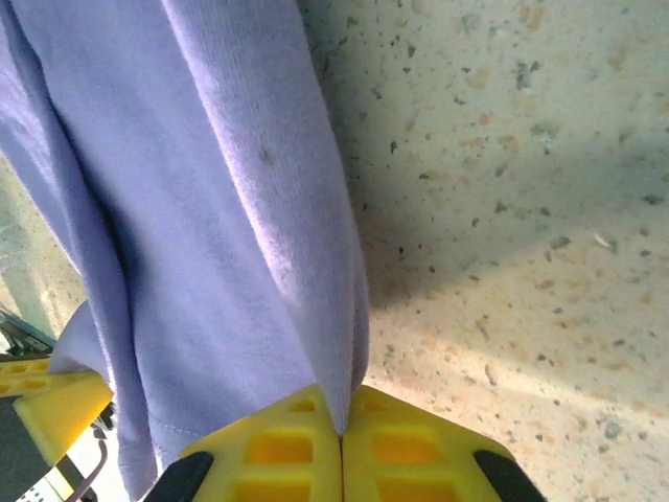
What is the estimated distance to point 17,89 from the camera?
143 mm

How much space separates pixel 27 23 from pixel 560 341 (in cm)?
17.6

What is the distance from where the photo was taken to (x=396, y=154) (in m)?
0.09

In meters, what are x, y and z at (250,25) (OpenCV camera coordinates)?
(-0.015, -0.039, 0.069)

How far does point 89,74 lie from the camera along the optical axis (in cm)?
12.5

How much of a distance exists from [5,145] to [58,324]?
206 mm

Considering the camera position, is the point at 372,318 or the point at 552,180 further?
the point at 372,318

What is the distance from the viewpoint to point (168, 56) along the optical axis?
0.336ft

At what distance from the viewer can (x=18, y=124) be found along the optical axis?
0.528 feet

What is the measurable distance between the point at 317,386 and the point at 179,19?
2.98 inches

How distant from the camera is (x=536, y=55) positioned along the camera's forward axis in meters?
0.06

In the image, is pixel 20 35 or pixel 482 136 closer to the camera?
pixel 482 136

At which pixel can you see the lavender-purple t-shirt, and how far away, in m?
(209,209), 0.120 m

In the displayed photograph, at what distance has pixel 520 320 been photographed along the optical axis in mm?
88

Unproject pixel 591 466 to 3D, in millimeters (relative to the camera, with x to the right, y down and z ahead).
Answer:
(60, 50, 95)

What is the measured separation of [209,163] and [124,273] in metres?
0.08

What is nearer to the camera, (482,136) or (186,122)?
(482,136)

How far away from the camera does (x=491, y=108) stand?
0.07 meters
